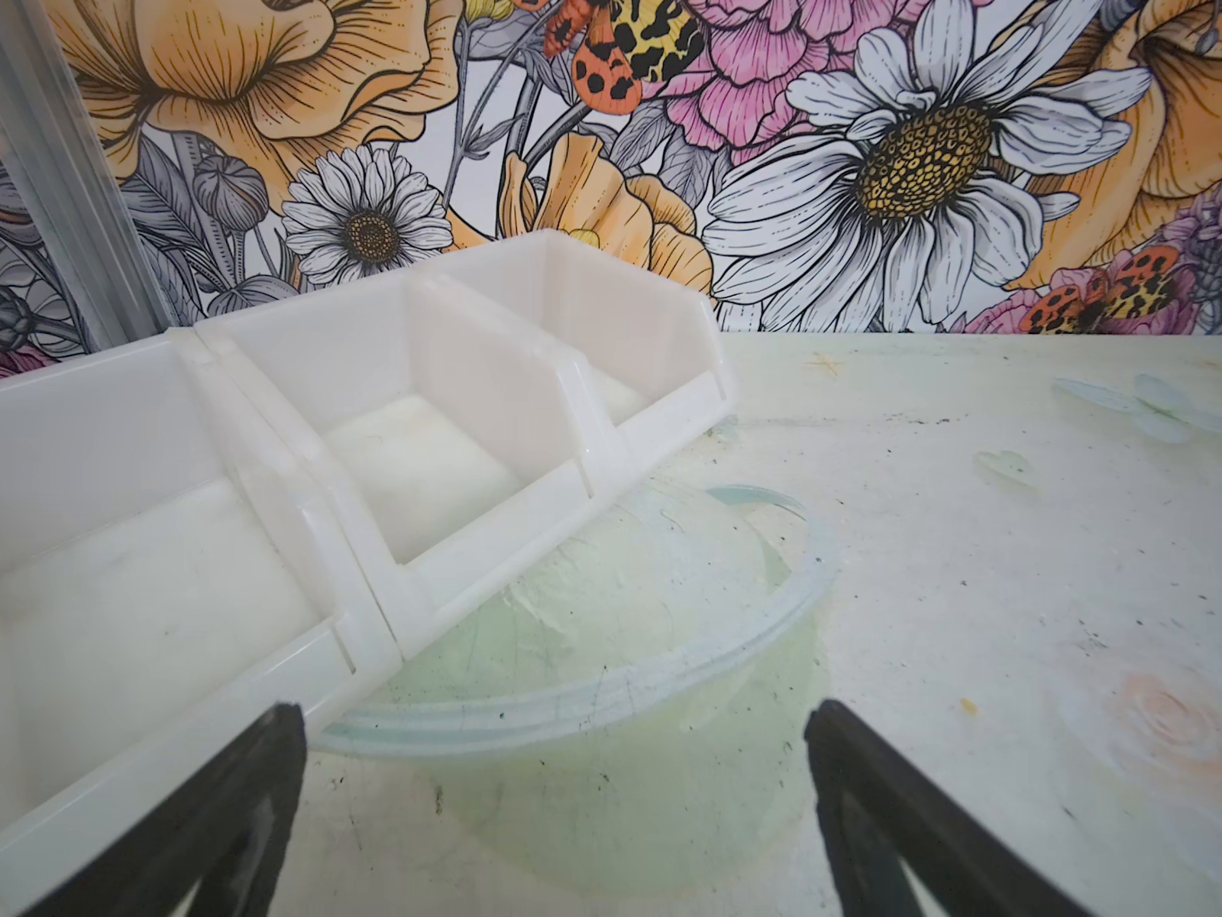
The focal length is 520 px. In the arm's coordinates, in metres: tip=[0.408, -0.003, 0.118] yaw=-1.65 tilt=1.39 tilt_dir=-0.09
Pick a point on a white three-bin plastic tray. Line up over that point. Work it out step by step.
White three-bin plastic tray: at (161, 536)
Spot straight below the gripper: (536, 914)
Error right in the image ≈ -0.189 m
Error up in the image ≈ 0.135 m
Image right, in the arm's axes = (cos(yaw), sin(yaw)) = (cos(-1.65), sin(-1.65)) = (-0.079, -0.997)
Image up, in the arm's axes = (-sin(yaw), cos(yaw)) = (0.997, -0.079)
Move = error right · image right + error up · image up = -0.189 · (-0.079, -0.997) + 0.135 · (0.997, -0.079) = (0.150, 0.178) m
New position = tip + move = (0.408, -0.003) + (0.150, 0.178) = (0.558, 0.175) m
Distance to move = √(0.150² + 0.178²) = 0.233 m
Lined up before moving (within 0.02 m)? 0.233 ≥ 0.02, so no
